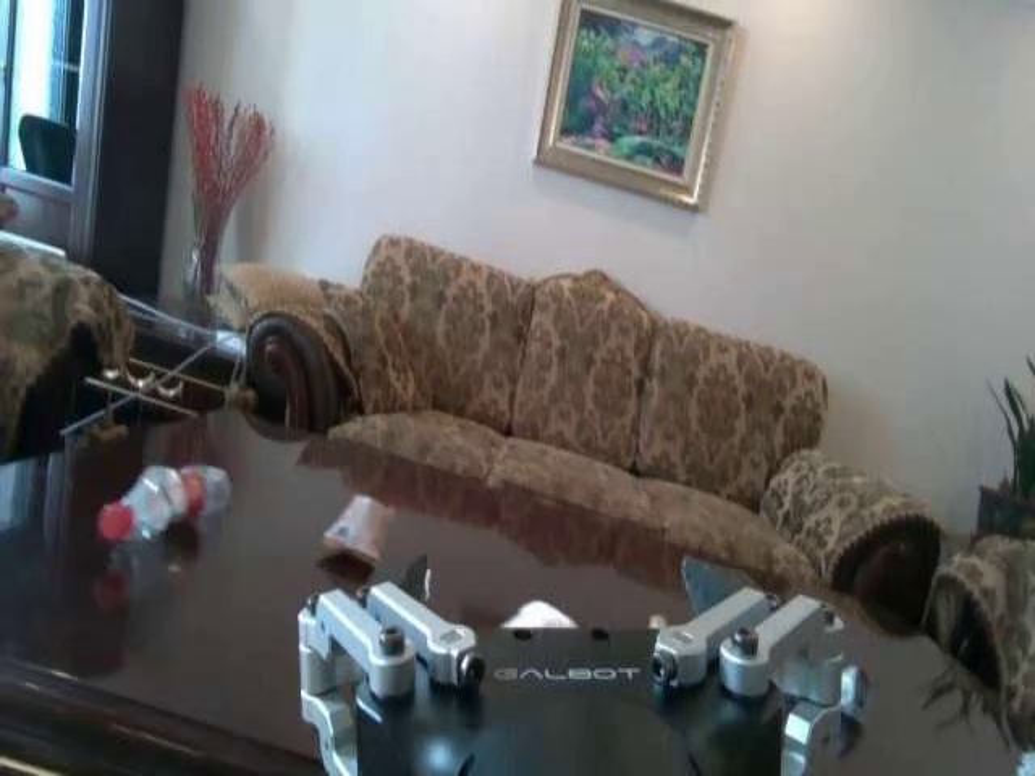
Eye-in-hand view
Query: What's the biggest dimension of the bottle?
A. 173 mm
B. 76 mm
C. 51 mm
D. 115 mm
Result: A
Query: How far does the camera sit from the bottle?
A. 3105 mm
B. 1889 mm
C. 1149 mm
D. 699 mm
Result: D
